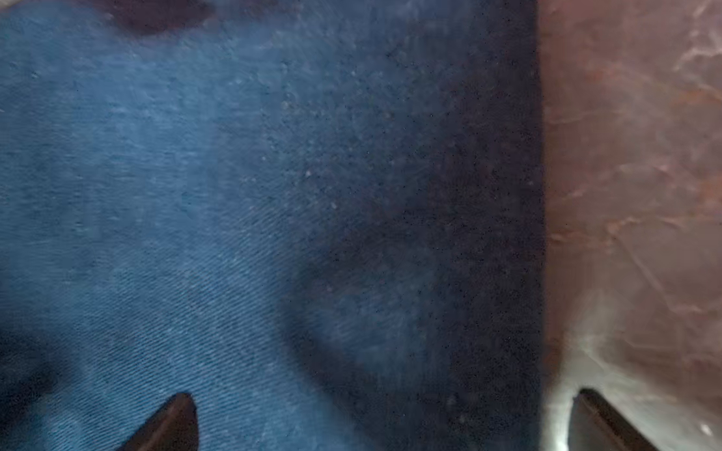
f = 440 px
(1) Work out how much farther the spot at pixel (94,194) lies from the camera than the spot at pixel (576,142) does.
Solution: Just about 2.7 centimeters.
(2) Work out how much farther the spot at pixel (120,185) lies from the camera than the spot at pixel (635,345) does.
Solution: Just about 2.5 centimeters.
(3) Work out how much farther the spot at pixel (101,269) lies from the camera than the spot at pixel (455,333) does.
Solution: Just about 2.7 centimeters.
